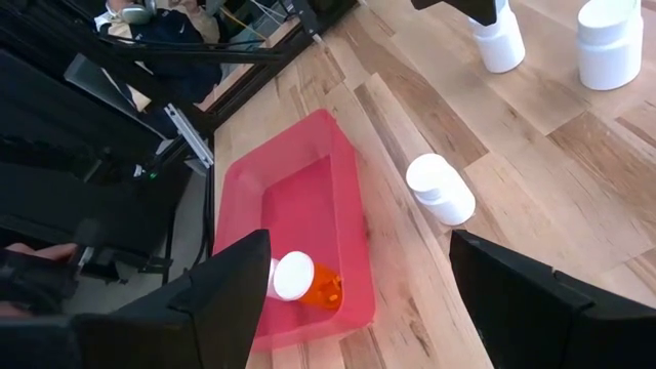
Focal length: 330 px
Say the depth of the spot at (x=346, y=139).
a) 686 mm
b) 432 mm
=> b)
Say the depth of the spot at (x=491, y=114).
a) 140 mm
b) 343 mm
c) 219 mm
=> b)
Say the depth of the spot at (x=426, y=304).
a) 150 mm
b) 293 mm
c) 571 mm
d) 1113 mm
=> b)
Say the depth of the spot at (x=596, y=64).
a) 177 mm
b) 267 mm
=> b)
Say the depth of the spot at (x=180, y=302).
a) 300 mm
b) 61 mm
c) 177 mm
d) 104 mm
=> b)
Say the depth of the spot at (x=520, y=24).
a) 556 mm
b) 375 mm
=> b)
